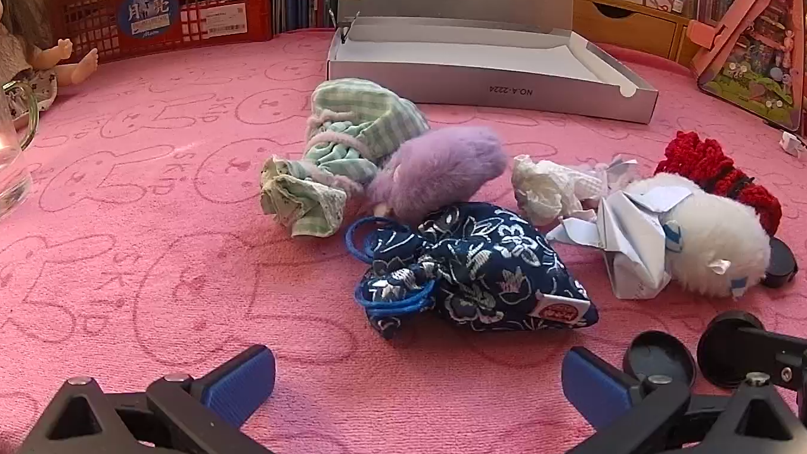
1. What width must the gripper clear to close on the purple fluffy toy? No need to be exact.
3cm
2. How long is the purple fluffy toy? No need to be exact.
6cm
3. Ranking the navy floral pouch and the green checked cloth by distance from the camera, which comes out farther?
the green checked cloth
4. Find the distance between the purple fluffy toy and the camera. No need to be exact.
17cm
